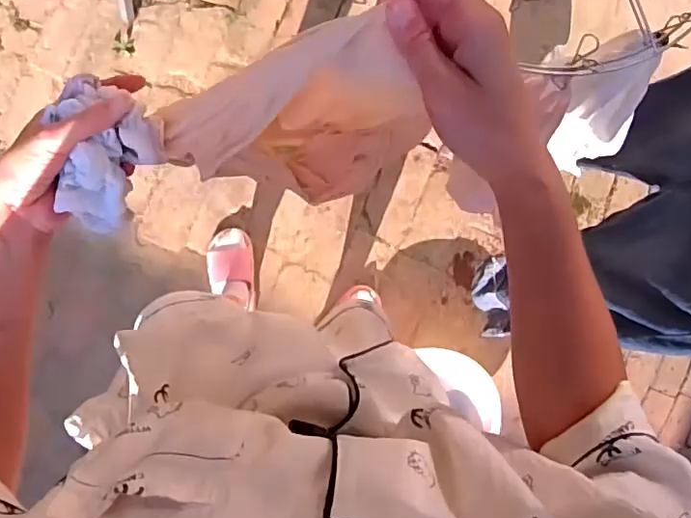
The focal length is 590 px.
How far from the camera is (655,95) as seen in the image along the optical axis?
2.169ft

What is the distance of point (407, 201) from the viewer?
4.486 feet

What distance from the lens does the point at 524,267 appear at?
0.316m

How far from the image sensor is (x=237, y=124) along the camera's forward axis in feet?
1.127

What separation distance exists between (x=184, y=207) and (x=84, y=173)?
40.42 inches

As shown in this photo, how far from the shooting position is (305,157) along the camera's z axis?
1.419 feet

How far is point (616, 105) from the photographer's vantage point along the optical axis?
0.485m

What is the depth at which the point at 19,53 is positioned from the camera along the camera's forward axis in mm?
1267

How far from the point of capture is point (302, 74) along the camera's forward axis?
11.69 inches

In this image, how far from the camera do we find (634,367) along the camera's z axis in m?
1.387

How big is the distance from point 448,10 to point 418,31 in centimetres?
1.9

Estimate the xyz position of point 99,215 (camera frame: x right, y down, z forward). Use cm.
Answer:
(-15.2, -2.5, 34.5)

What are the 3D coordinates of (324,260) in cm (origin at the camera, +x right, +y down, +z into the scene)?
(-5.0, 0.2, 138.2)

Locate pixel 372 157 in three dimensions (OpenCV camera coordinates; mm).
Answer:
(19, -68, 401)

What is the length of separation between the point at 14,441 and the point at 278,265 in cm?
103.3
